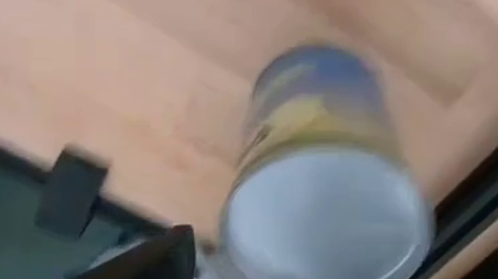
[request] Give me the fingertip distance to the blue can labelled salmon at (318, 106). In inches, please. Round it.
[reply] About 2 inches.
